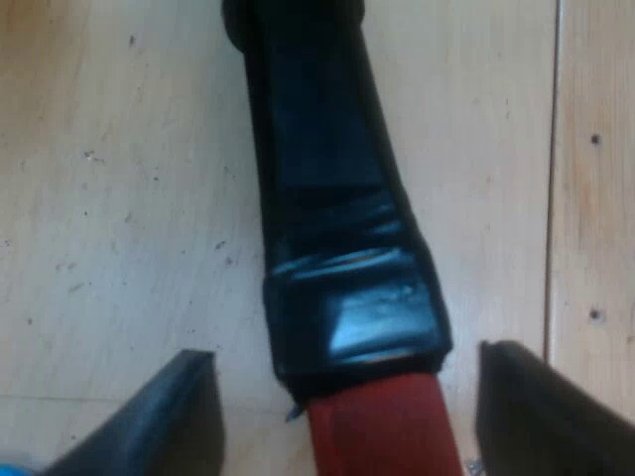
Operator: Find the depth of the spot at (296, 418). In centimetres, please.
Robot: 21.7 cm
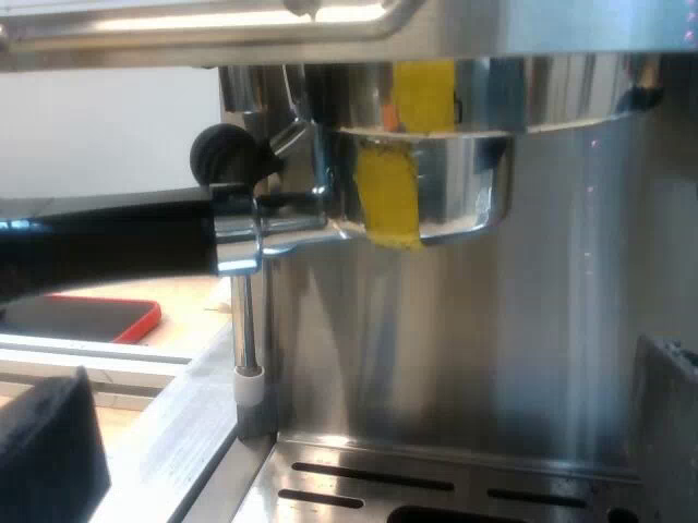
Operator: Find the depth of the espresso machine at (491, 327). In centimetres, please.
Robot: 25.5 cm
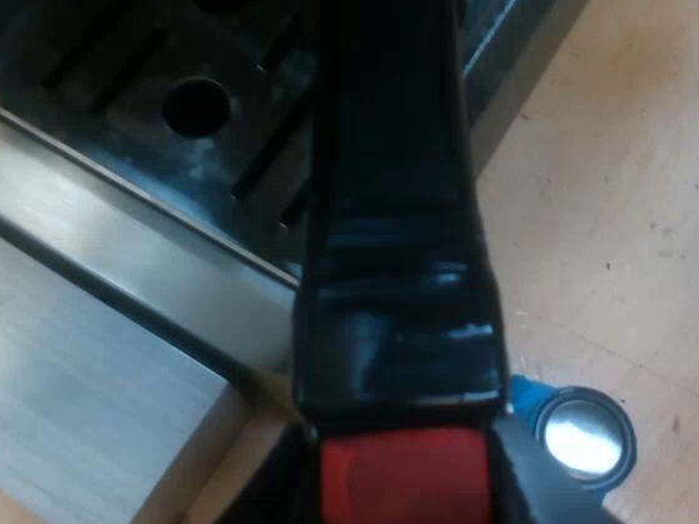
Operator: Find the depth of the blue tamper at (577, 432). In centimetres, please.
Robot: 16.9 cm
